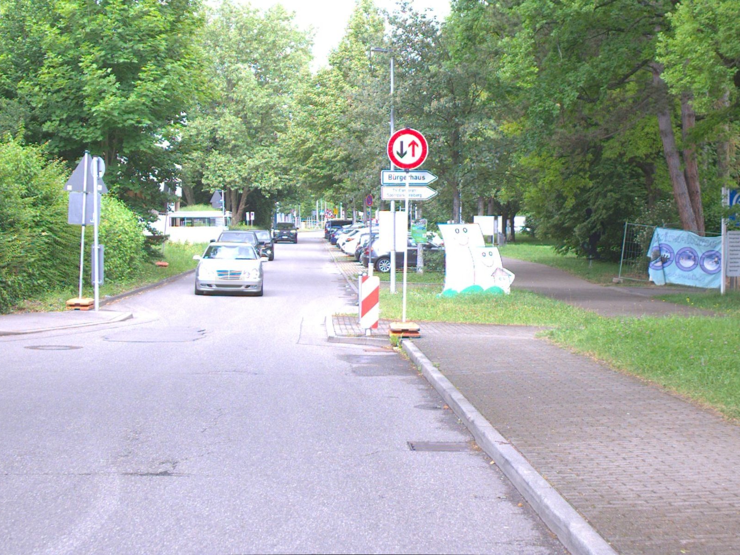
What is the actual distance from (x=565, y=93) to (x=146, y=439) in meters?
27.7

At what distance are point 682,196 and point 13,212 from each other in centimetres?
3516

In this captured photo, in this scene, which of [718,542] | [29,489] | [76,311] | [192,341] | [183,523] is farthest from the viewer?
[76,311]

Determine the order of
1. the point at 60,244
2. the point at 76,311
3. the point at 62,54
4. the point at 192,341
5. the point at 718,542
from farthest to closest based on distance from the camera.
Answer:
the point at 62,54 > the point at 60,244 > the point at 76,311 > the point at 192,341 > the point at 718,542

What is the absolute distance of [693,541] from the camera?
7.62m

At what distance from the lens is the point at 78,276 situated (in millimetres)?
33049

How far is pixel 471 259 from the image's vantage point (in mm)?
36332

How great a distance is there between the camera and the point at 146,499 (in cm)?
929

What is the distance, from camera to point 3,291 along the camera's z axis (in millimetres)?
27801

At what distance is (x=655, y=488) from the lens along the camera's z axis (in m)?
9.17

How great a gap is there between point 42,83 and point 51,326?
20624 mm

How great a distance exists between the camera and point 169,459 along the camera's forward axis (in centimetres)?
1092

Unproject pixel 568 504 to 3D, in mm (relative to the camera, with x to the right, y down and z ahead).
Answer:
(1085, 1234, 8698)

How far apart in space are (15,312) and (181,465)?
61.3 feet

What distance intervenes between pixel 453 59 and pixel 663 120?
15387 mm

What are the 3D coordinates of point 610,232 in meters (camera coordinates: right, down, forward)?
(9.20, -1.69, 60.73)

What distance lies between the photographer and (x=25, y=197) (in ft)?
95.3

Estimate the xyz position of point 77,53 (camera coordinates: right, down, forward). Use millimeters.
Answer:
(-8242, -6257, 44466)

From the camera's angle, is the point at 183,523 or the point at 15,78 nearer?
the point at 183,523

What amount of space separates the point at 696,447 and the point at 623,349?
7.26 m

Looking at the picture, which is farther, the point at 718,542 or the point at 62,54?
the point at 62,54

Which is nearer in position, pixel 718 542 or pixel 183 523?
pixel 718 542

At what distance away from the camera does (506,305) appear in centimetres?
3311
